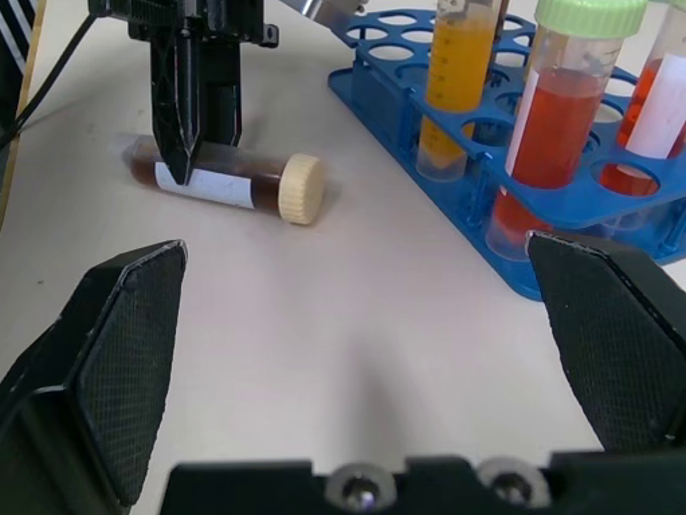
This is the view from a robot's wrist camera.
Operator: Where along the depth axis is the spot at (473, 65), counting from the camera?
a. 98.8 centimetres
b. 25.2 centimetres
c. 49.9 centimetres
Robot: b
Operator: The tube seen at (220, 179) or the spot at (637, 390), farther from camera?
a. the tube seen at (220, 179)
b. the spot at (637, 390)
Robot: a
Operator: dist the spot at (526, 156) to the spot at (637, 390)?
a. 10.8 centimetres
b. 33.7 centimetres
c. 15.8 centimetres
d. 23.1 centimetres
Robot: c
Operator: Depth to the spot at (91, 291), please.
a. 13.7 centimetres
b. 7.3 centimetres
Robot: b
